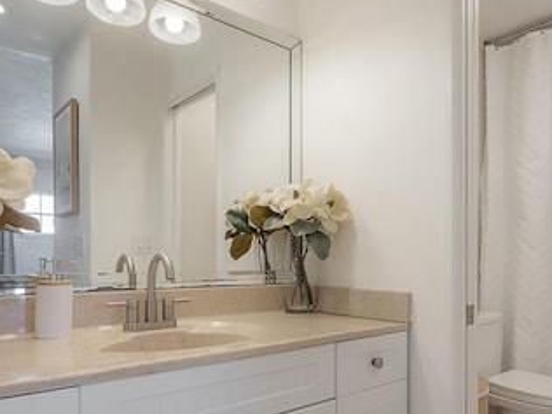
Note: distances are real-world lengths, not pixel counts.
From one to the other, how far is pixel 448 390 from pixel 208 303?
849 millimetres

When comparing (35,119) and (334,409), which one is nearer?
(334,409)

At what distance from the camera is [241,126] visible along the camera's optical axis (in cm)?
183

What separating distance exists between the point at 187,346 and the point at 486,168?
6.47ft

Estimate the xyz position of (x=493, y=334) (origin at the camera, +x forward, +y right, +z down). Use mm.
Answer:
(2100, 1151, 670)

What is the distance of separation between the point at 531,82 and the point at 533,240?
33.8 inches

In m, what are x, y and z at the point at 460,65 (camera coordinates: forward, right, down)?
(1.27, 0.54, -0.41)

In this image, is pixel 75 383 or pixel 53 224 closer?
pixel 75 383

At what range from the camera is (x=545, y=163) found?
2181 millimetres

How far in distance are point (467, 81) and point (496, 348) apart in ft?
4.98

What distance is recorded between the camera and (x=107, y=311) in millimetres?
1380

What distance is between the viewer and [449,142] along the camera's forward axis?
4.11 ft

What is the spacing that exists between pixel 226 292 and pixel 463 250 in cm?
84

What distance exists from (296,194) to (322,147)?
26cm

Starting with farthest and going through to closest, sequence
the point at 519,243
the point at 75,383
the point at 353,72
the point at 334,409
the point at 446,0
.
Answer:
the point at 519,243 > the point at 353,72 > the point at 446,0 > the point at 334,409 > the point at 75,383

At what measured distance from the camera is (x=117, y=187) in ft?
4.96

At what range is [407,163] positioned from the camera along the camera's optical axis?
54.5 inches

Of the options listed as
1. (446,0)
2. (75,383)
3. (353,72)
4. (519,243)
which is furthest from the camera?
(519,243)

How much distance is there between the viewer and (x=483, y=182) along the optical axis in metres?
2.46

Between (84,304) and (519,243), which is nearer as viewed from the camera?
(84,304)

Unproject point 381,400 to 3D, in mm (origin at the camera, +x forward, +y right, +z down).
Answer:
(1200, 313, 572)

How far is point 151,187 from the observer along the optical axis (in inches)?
62.1

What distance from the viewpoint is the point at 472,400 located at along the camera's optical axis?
3.82 ft
